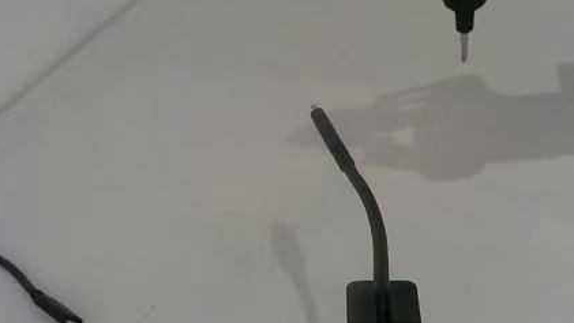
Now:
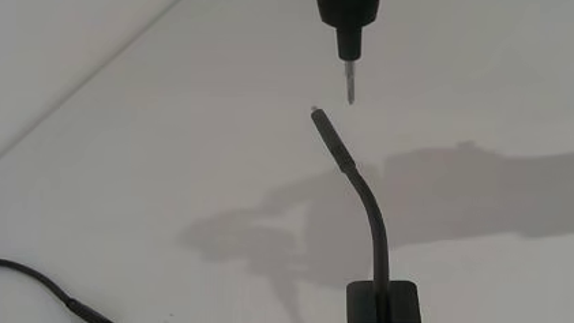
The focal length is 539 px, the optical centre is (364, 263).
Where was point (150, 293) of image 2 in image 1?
[126, 284]
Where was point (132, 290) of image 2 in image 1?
[107, 280]
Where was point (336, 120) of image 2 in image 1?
[330, 100]
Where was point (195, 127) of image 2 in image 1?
[180, 105]
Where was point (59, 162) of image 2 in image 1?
[32, 141]
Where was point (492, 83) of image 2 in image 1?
[498, 63]
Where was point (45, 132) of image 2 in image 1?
[19, 109]
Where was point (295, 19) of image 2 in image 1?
out of view
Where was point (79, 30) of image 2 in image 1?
[57, 0]
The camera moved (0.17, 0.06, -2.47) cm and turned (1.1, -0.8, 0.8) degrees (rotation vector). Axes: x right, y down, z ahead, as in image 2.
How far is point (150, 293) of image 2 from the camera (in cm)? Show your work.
Same point in image 1: (126, 284)
Lens distortion: small
Without the rotation = (126, 284) rotated by (-1.1, 0.8, -0.8) degrees = (135, 297)
Parallax in x = 135 − 150 = -15 px
Pixels from centre = 135 − 364 = -229 px
Depth = (focal length × move right − pixels from centre × move ahead) ÷ parallax = (539 × 0.17 − (-229) × (-2.47)) ÷ (-15) = (91.63 − 565.63) ÷ (-15) = -474 ÷ (-15) = 31.6 cm
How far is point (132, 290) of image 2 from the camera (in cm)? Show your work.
Same point in image 1: (107, 280)
Lens distortion: small
Without the rotation = (107, 280) rotated by (-1.1, 0.8, -0.8) degrees = (116, 294)
Parallax in x = 116 − 132 = -16 px
Pixels from centre = 116 − 364 = -248 px
Depth = (focal length × move right − pixels from centre × move ahead) ÷ parallax = (539 × 0.17 − (-248) × (-2.47)) ÷ (-16) = (91.63 − 612.56) ÷ (-16) = -520.93 ÷ (-16) = 32.6 cm
